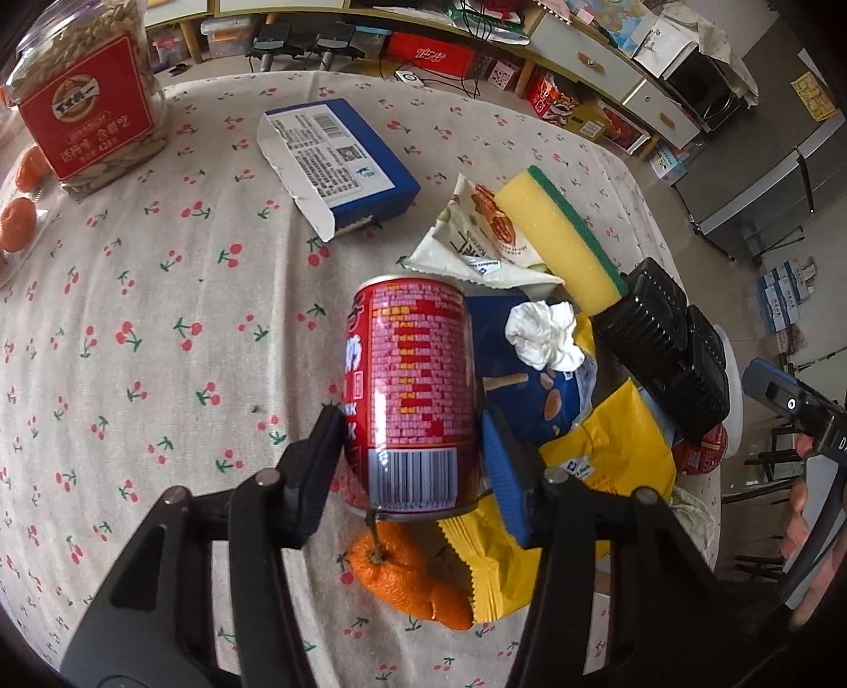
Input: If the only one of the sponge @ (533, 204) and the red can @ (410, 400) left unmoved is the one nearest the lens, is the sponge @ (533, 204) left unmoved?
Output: No
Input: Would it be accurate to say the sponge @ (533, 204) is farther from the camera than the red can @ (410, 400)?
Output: Yes
